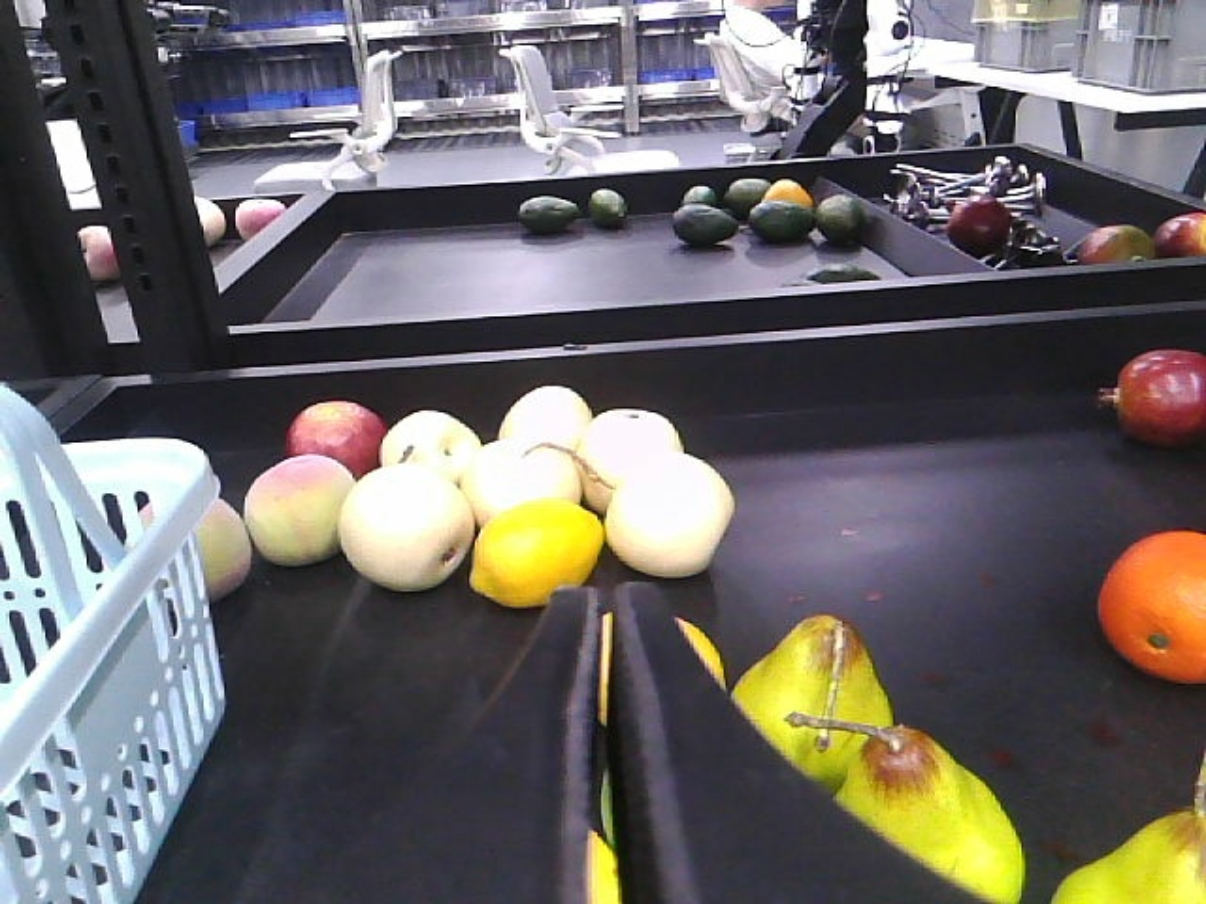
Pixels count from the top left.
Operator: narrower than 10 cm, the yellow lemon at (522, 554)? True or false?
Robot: true
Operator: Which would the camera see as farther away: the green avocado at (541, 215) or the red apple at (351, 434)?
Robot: the green avocado
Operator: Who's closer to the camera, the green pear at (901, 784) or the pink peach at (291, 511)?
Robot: the green pear
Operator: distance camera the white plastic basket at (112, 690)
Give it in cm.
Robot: around 38.7 cm
